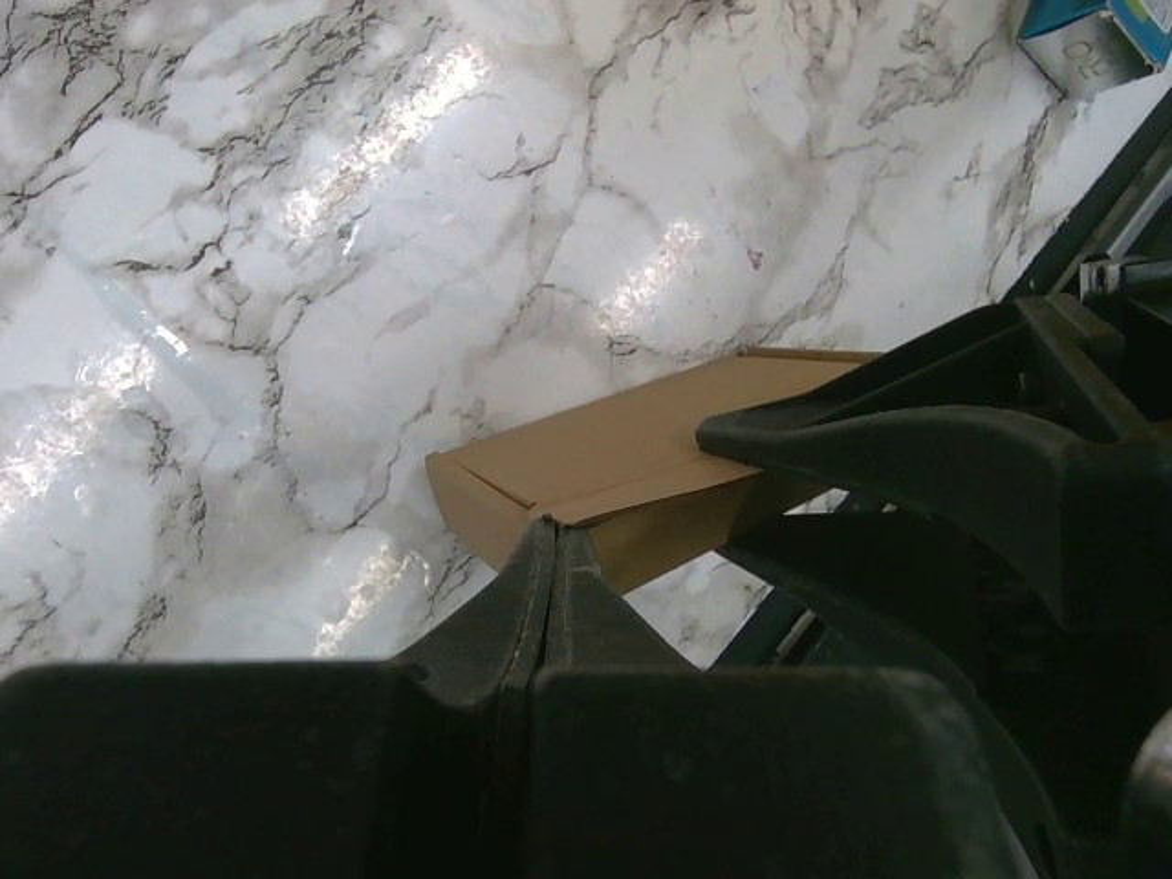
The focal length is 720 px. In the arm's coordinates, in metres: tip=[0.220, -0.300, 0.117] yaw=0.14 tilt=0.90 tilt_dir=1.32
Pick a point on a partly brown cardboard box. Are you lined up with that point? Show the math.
Partly brown cardboard box: at (616, 467)
Spot straight below the gripper: (507, 515)
Error right in the image ≈ 0.026 m
Error up in the image ≈ 0.012 m
Image right, in the arm's axes = (cos(yaw), sin(yaw)) = (cos(0.14), sin(0.14)) = (0.990, 0.140)
Image up, in the arm's axes = (-sin(yaw), cos(yaw)) = (-0.140, 0.990)
Move = error right × image right + error up × image up = 0.026 × (0.990, 0.140) + 0.012 × (-0.140, 0.990) = (0.024, 0.016) m
New position = tip + move = (0.220, -0.300) + (0.024, 0.016) = (0.244, -0.284) m
Distance to move = √(0.024² + 0.016²) = 0.029 m
Lined up (within 0.02 m)? 0.029 ≥ 0.02, so no
